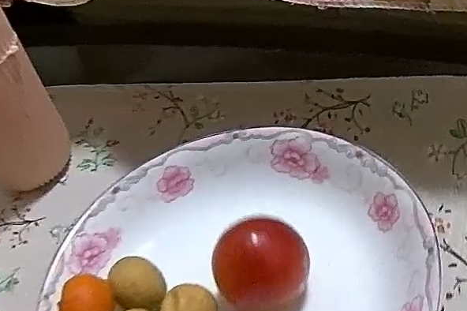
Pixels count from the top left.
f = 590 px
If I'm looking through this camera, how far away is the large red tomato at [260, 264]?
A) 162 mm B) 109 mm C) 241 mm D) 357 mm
C
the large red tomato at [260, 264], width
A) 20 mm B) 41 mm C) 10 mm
B
